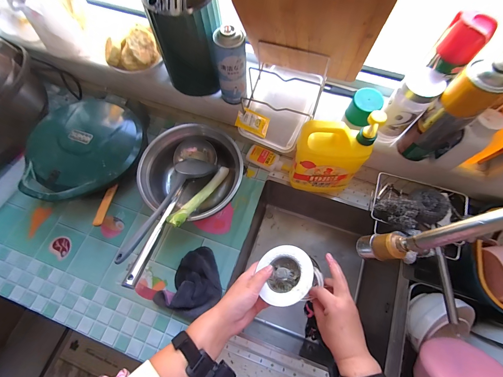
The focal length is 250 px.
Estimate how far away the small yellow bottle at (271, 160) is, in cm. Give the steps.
Edges: (248, 151), (290, 170)
Real size ~ 13.1 cm
Size in the image = sqrt((290 - 248)**2 + (170 - 151)**2) = 46 px
Depth = focal length * real size / size in the image = 250 * 13.1 / 46 = 71.2 cm
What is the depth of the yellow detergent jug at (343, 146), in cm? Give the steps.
Edges: (290, 184), (385, 113)
Real size ~ 26.5 cm
Size in the image = sqrt((385 - 290)**2 + (184 - 113)**2) = 119 px
Depth = focal length * real size / size in the image = 250 * 26.5 / 119 = 55.7 cm
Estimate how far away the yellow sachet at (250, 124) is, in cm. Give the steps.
Edges: (237, 115), (267, 129)
Real size ~ 7.8 cm
Size in the image = sqrt((267 - 237)**2 + (129 - 115)**2) = 33 px
Depth = focal length * real size / size in the image = 250 * 7.8 / 33 = 59.1 cm
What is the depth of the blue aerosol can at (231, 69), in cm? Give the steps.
Edges: (228, 25), (233, 105)
Real size ~ 17.8 cm
Size in the image = sqrt((233 - 228)**2 + (105 - 25)**2) = 80 px
Depth = focal length * real size / size in the image = 250 * 17.8 / 80 = 55.6 cm
